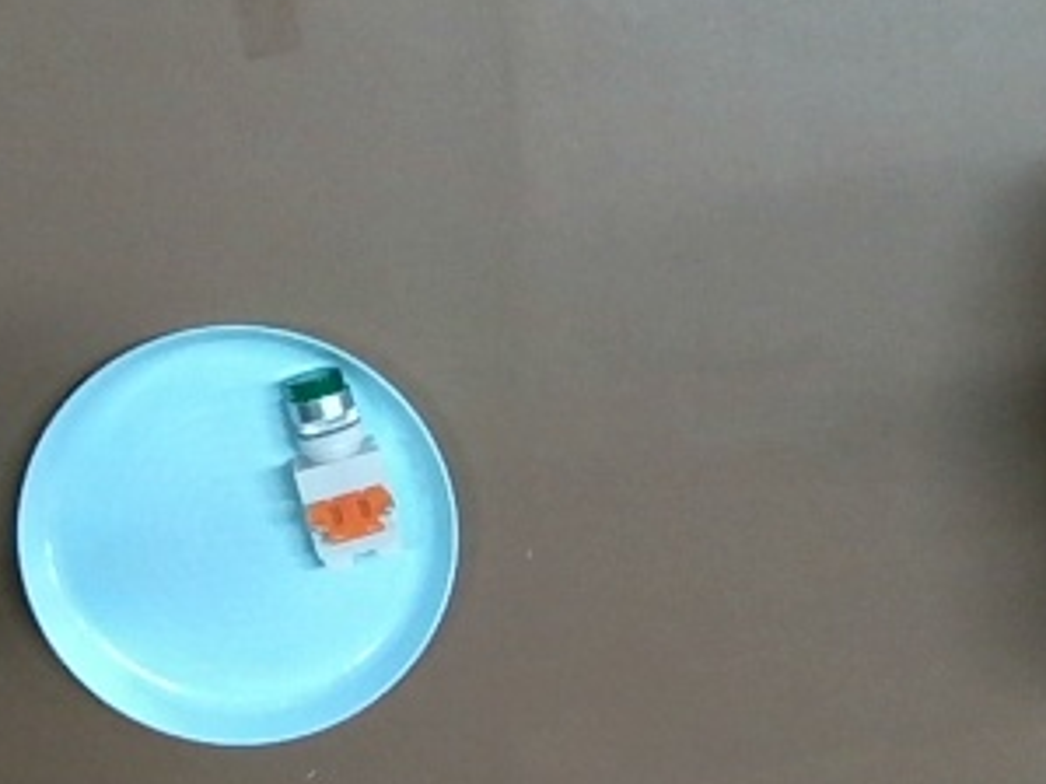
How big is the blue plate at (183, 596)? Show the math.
True span ≈ 18.4 cm
Edge pixels: (19, 535), (456, 535)
Span in pixels = 456 - 19 = 437 px
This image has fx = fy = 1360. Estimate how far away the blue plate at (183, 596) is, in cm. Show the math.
Distance = focal length × true span / span in pixels = 1360 × 18.4 / 437 = 57.3 cm
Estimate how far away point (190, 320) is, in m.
0.565
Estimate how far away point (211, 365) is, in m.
0.564
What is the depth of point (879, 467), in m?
0.588
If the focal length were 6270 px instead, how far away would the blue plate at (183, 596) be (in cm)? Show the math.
Distance = focal length × true span / span in pixels = 6270 × 18.4 / 437 = 264.0 cm
